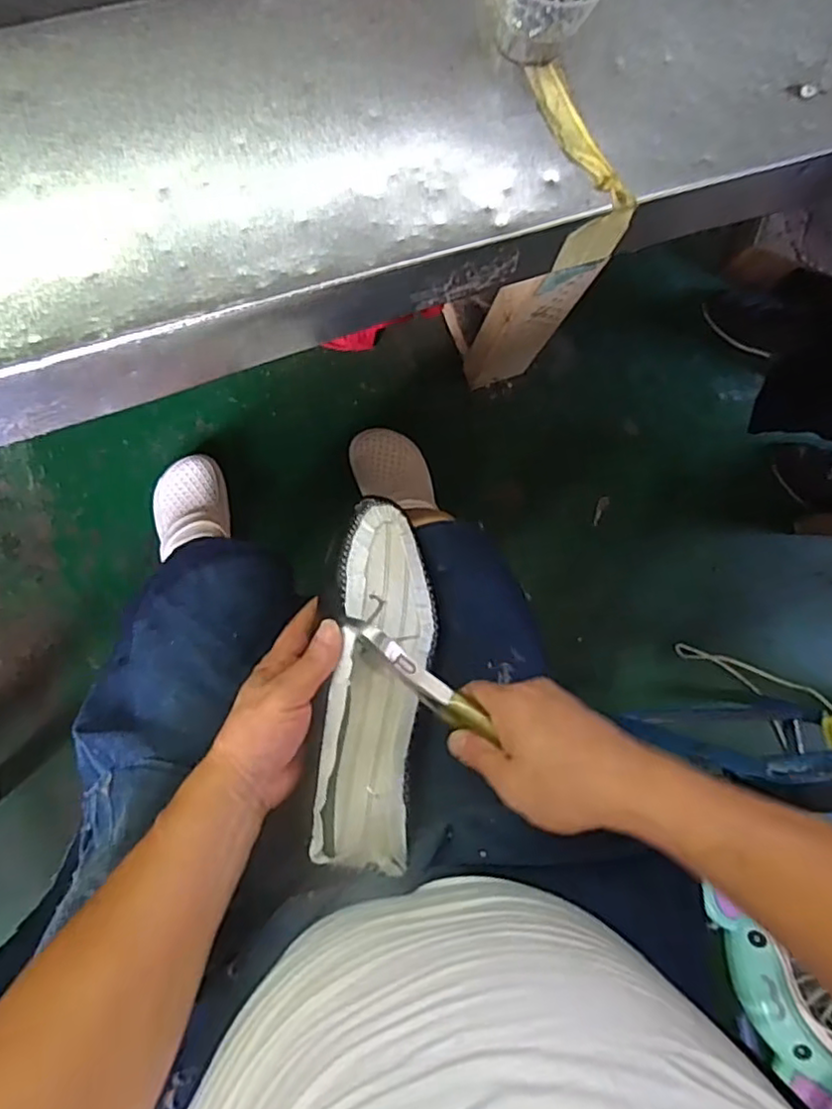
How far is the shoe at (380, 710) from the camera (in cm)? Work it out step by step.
Edges: (394, 505), (354, 871)
Actual size parallel to the image plane: about 26.3 cm
Apparent size = sqrt((394 - 354)^2 + (871 - 505)^2) = 368 px
Focal length: about 640 px
Depth = focal length * actual size / apparent size = 640 * 26.3 / 368 = 45.7 cm
